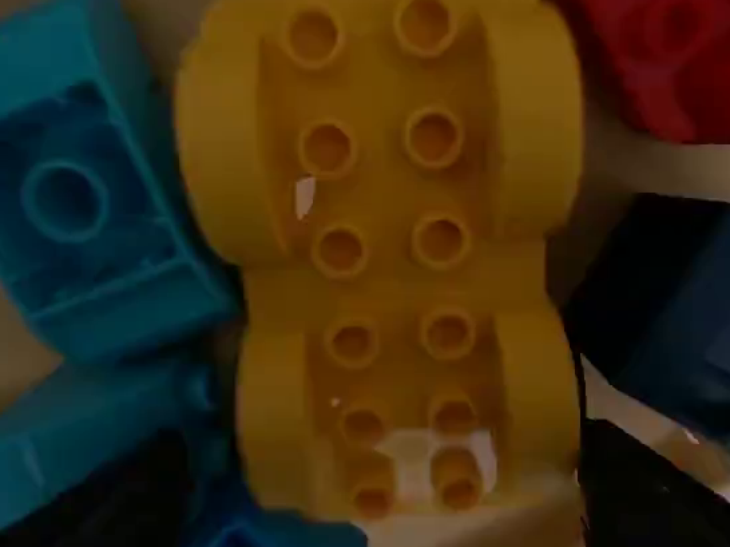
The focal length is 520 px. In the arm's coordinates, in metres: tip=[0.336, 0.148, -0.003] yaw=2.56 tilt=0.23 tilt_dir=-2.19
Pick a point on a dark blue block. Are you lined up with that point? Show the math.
Dark blue block: pixel (706, 310)
Where the gripper would land: (385, 451)
Error right in the picture ≈ 0.049 m
Error up in the picture ≈ 0.030 m
Picture right, in the arm's axes = (cos(yaw), sin(yaw)) = (cos(2.56), sin(2.56)) = (-0.836, 0.549)
Picture up, in the arm's axes = (-sin(yaw), cos(yaw)) = (-0.549, -0.836)
Move = error right × picture right + error up × picture up = 0.049 × (-0.836, 0.549) + 0.030 × (-0.549, -0.836) = (-0.057, 0.002) m
New position = tip + move = (0.336, 0.148) + (-0.057, 0.002) = (0.279, 0.150) m
Distance to move = √((-0.057)² + 0.002²) = 0.057 m
Lined up (within 0.02 m)? 0.057 ≥ 0.02, so no
